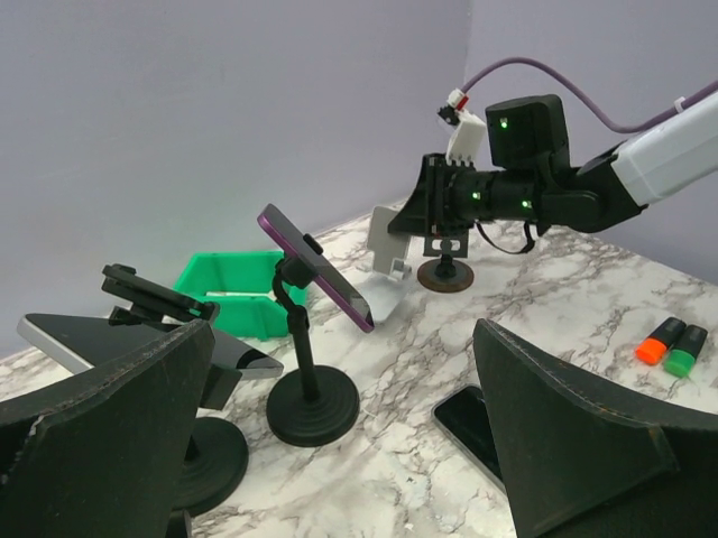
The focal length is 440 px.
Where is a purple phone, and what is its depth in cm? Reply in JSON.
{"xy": [273, 221], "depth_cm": 37.8}
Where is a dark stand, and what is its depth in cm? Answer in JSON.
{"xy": [312, 404], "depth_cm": 51.5}
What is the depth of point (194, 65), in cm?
62.1
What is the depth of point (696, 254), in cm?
71.7
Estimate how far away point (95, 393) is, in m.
0.084
